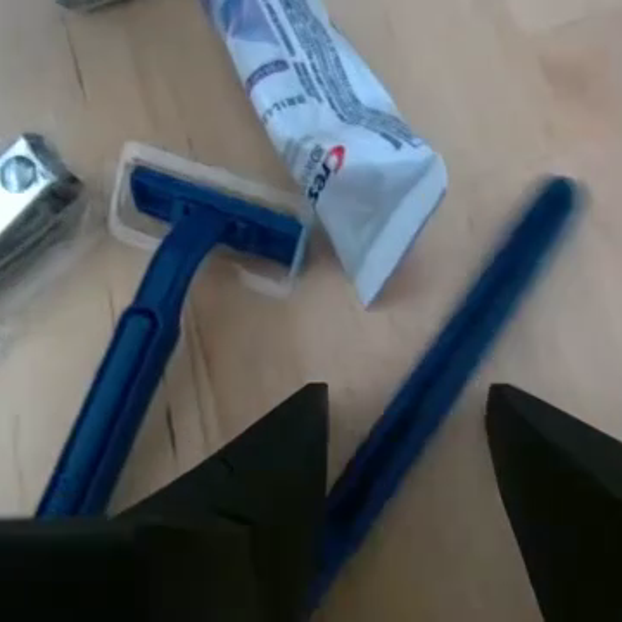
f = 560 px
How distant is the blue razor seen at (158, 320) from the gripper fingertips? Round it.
around 2 inches

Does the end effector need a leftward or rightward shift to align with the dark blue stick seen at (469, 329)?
right

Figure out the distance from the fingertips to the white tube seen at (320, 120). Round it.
around 2 inches

